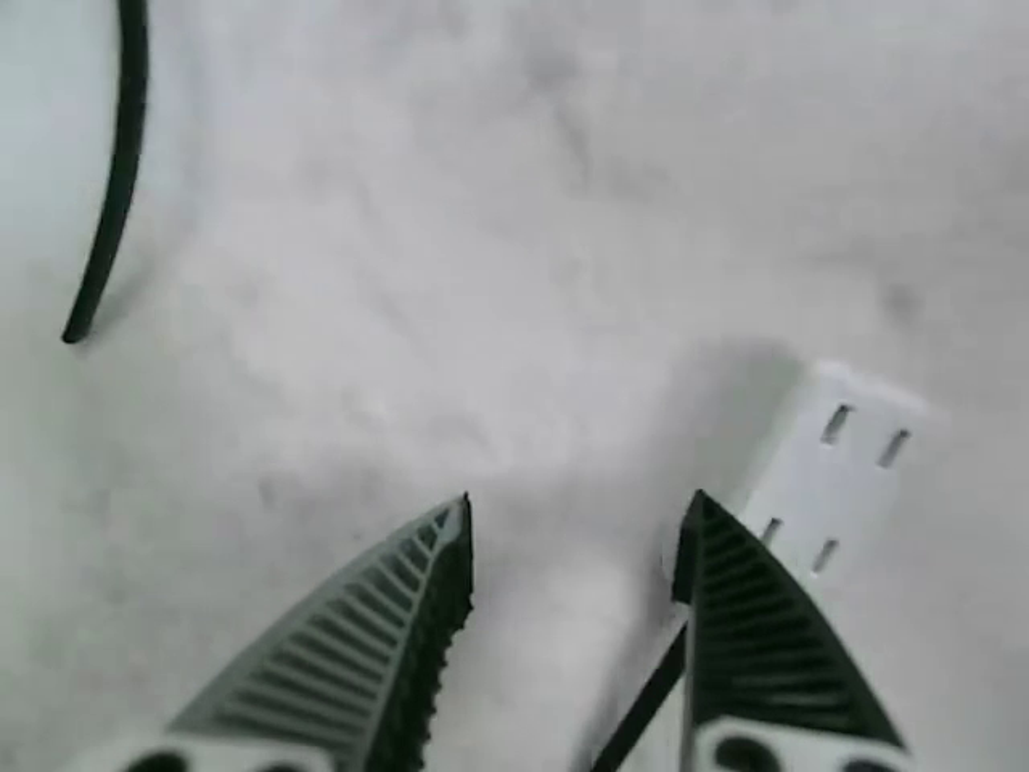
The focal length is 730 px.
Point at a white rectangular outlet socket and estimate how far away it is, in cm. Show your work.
Position in the image: (815, 497)
Edge pixels: (768, 437), (891, 507)
Size in pixels = √((891 − 768)² + (507 − 437)²) = 142 px
Actual size ≈ 2.7 cm
Distance from the camera = focal length × actual size ÷ size in pixels = 730 × 2.7 ÷ 142 = 13.9 cm
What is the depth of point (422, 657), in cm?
9.6
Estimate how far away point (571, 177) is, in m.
0.122
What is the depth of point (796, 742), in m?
0.075
